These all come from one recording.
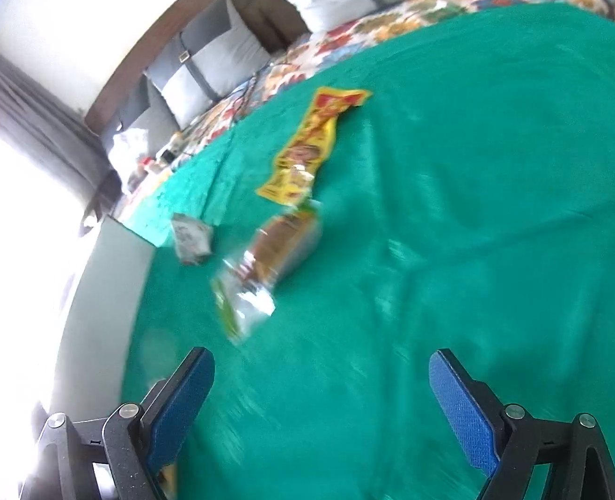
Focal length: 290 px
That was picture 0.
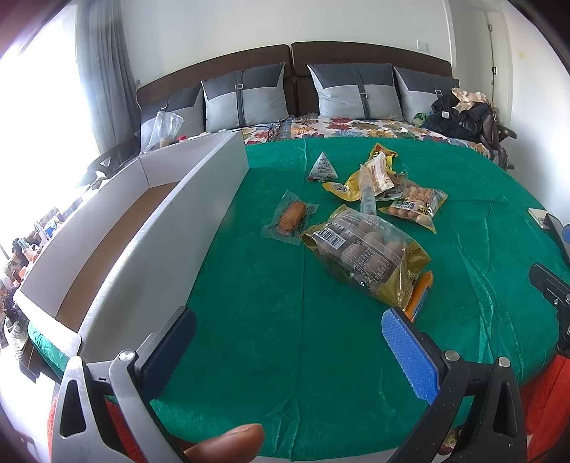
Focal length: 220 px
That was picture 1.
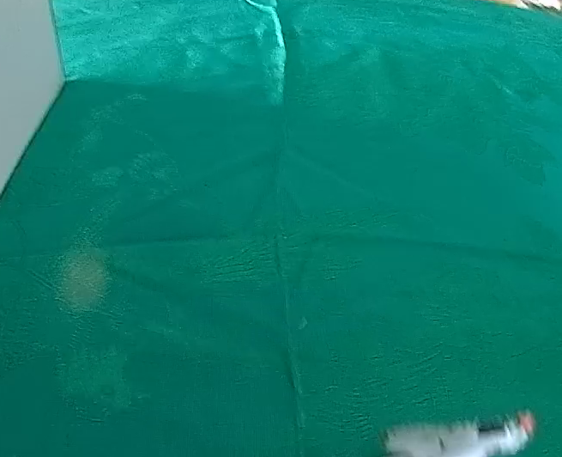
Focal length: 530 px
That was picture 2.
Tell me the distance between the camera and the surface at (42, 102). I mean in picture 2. 239 millimeters
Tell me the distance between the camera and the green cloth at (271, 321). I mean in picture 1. 209 millimeters
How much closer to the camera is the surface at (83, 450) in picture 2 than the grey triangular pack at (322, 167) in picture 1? 281 millimeters
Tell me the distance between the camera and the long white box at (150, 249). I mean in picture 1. 175 millimeters
